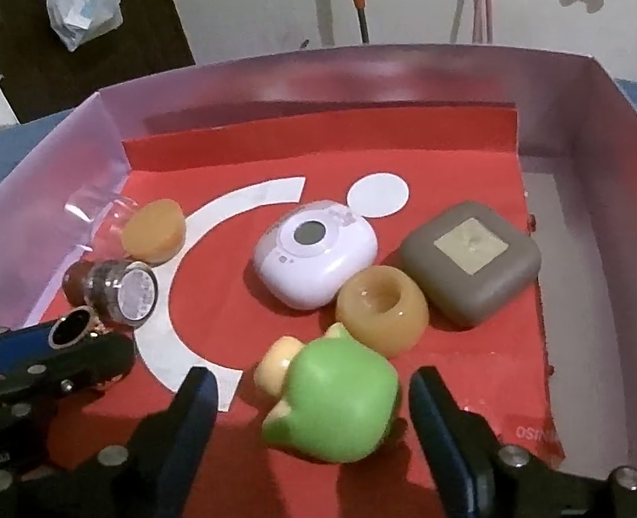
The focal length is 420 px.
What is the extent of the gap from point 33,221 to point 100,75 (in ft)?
3.352

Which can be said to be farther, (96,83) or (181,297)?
(96,83)

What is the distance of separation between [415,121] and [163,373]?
0.179 m

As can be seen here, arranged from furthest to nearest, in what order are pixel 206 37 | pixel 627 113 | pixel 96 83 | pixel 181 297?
pixel 206 37, pixel 96 83, pixel 181 297, pixel 627 113

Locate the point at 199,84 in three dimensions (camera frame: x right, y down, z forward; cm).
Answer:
(-7.3, -10.7, 23.2)

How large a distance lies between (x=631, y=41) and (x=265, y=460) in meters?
1.540

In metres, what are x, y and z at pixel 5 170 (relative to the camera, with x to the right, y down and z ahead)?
(-0.365, -0.107, 0.380)

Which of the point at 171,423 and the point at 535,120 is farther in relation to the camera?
the point at 535,120

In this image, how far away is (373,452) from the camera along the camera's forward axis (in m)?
0.130

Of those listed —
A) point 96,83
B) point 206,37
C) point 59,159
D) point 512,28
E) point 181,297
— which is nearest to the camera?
point 181,297

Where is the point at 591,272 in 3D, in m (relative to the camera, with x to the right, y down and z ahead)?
(0.122, 0.005, 0.158)

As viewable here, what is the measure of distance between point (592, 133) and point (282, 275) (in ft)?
0.546

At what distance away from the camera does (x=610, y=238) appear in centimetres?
15.2

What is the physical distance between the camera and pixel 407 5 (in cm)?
111.5

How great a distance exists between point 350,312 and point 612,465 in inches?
4.50

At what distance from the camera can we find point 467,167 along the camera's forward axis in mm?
210

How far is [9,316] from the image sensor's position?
194 millimetres

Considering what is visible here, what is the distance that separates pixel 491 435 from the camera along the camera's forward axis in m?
0.083

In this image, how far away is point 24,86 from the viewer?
0.742 meters

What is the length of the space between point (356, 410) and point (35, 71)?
1074 mm

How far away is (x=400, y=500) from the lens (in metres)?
0.117

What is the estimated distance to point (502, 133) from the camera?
20.4cm
